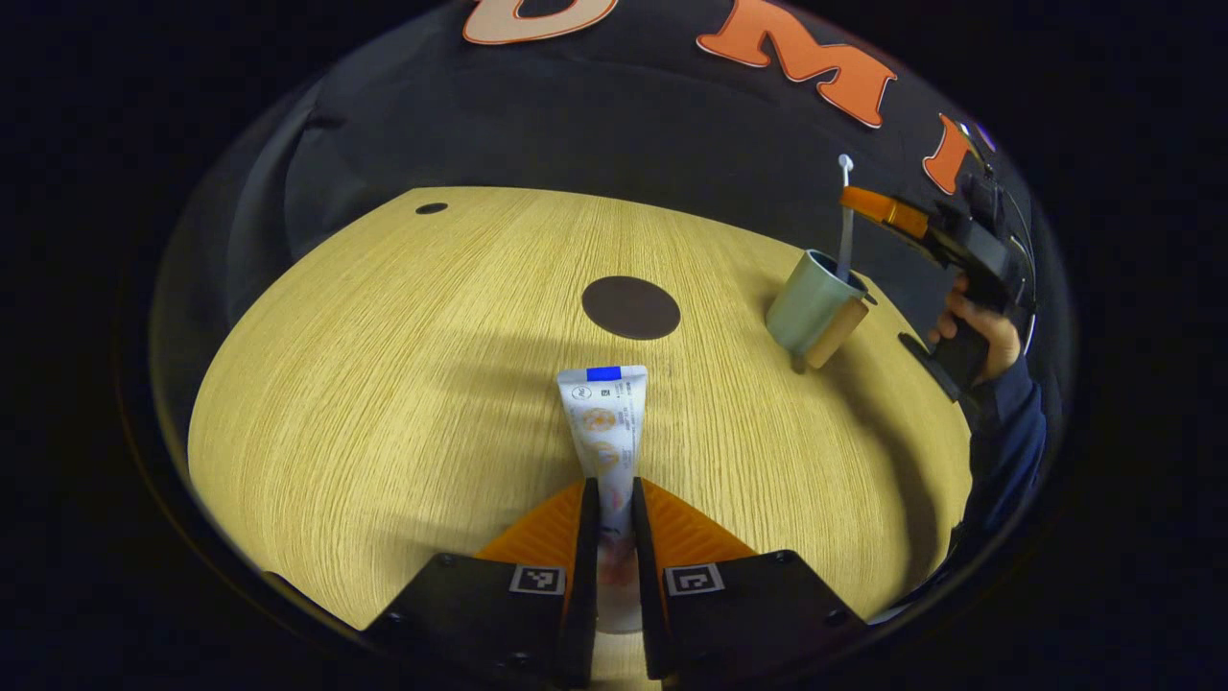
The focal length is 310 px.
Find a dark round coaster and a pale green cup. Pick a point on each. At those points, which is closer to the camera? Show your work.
Dark round coaster: pixel (629, 306), depth: about 28.6 cm
Pale green cup: pixel (812, 306), depth: about 24.6 cm
Compare the depths: 24.6 < 28.6
Answer: pale green cup
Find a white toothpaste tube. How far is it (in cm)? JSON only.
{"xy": [605, 413], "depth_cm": 12.9}
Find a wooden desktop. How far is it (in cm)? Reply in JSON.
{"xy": [384, 384], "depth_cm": 17.5}
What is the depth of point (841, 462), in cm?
19.4
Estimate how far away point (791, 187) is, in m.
0.428
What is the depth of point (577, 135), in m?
0.392
